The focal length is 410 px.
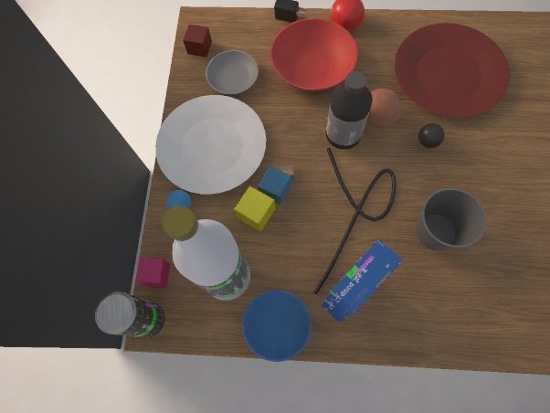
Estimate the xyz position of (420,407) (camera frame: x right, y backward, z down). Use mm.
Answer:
(491, -1385, 676)

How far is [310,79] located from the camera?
78.2 centimetres

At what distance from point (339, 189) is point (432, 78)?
0.942ft

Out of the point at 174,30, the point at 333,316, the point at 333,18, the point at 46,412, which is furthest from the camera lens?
the point at 174,30

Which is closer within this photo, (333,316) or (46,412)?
(333,316)

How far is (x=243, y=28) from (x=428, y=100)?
388 mm

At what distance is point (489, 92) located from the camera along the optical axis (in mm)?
748

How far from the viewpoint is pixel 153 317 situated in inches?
23.21

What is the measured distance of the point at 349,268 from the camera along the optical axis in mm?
664

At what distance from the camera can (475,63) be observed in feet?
2.555

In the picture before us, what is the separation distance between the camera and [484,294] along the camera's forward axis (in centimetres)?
64.2

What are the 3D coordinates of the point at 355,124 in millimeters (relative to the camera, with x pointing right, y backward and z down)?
(129, -656, -130)

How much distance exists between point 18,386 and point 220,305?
1.245 metres

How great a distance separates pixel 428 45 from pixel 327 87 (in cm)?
23.2

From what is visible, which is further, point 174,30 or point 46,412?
point 174,30

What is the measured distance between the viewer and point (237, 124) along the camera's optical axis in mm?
754

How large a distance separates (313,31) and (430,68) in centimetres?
23.3

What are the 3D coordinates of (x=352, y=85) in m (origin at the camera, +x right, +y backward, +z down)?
(0.111, -0.596, -0.174)

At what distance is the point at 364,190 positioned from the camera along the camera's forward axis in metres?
0.707

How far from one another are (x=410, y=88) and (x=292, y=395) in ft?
3.619

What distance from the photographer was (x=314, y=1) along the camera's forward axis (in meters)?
1.983

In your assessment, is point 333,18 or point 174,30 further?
point 174,30

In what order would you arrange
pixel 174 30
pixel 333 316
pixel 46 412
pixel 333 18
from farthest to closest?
pixel 174 30 → pixel 46 412 → pixel 333 18 → pixel 333 316
